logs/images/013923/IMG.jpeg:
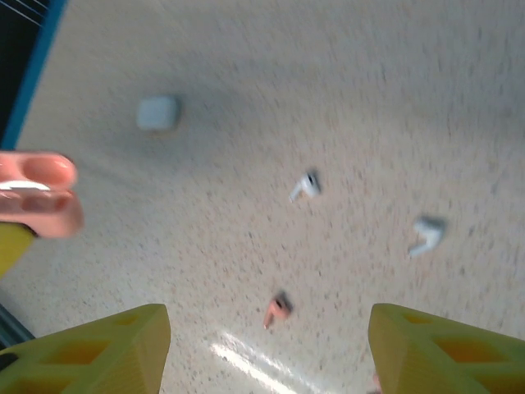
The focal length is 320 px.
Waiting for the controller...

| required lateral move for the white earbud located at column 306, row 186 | Right. |
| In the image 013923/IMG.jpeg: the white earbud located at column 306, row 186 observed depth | 30.3 centimeters. |
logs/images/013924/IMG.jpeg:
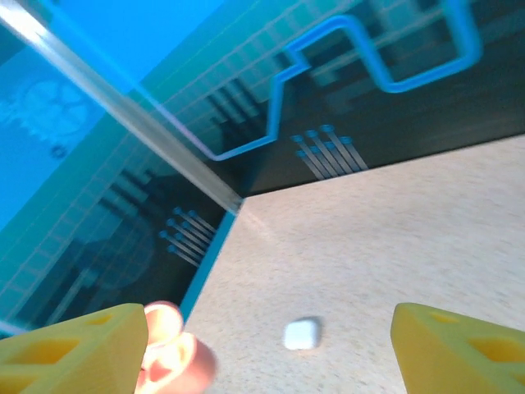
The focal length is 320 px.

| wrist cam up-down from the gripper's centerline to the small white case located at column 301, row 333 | Down 33.1 centimeters. |
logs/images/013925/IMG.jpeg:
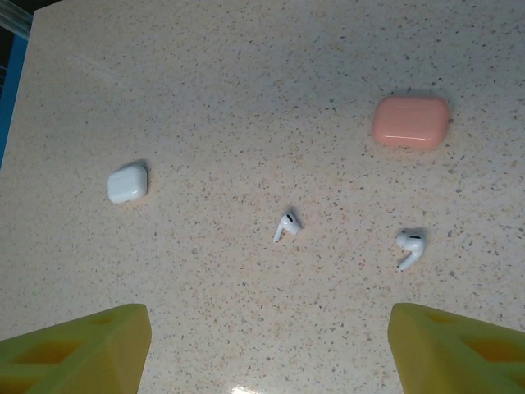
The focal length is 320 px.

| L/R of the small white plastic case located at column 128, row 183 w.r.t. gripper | Left. |
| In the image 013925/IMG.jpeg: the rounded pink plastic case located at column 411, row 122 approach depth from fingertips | 20.1 centimeters. |
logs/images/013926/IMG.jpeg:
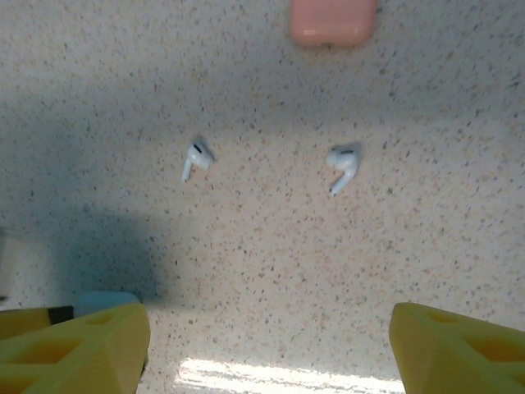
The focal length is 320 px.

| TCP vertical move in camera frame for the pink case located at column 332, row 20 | Up. |
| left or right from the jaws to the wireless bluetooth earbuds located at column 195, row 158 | Left. |
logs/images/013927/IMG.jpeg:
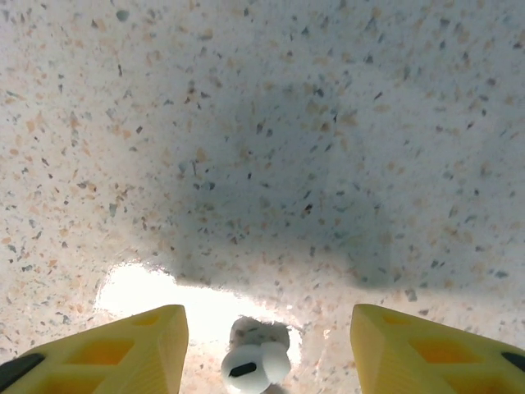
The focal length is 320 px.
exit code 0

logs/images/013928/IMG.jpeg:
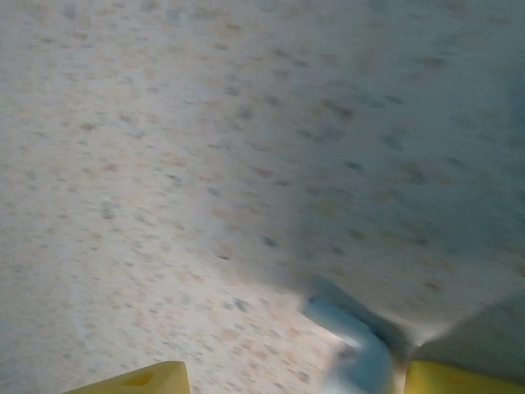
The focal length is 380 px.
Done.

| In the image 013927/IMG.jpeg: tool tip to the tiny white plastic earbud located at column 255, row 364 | 2.1 centimeters. |
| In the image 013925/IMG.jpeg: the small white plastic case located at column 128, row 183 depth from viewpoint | 40.1 centimeters. |
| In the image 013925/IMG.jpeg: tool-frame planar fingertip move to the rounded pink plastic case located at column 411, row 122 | Right 12.1 centimeters, then up 1.2 centimeters. |
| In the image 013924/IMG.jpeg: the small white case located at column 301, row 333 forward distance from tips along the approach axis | 28.5 centimeters. |
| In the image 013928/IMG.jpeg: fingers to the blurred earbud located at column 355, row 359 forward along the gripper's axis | 0.5 centimeters. |
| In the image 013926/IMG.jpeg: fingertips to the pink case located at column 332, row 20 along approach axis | 17.7 centimeters. |
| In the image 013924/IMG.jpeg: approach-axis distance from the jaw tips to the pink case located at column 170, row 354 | 4.3 centimeters. |
